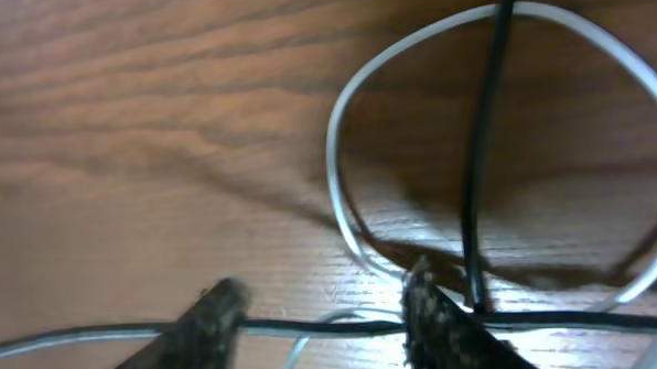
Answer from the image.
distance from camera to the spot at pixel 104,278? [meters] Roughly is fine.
Maybe 0.19 m.

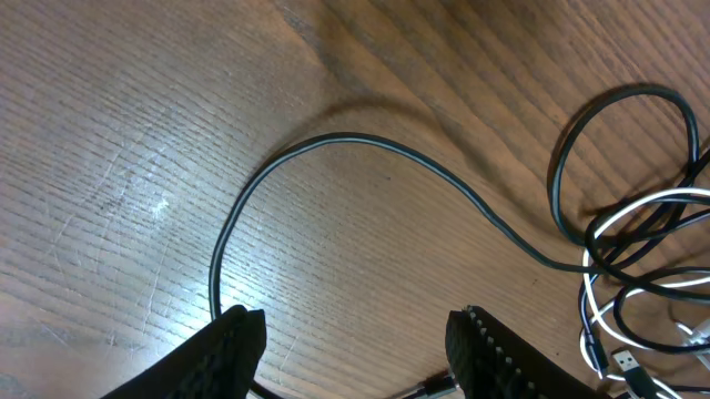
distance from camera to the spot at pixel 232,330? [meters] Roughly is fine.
Maybe 0.08 m.

